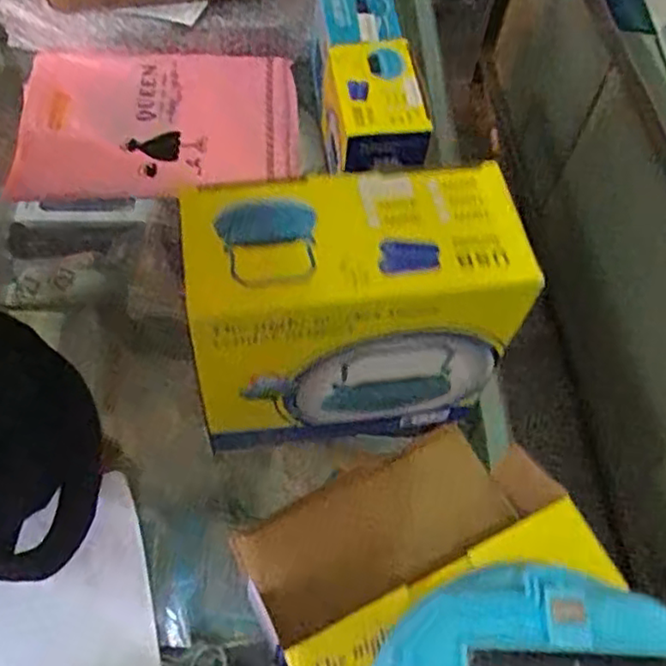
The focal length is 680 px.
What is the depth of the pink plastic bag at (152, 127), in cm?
65.1
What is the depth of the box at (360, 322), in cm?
43.4
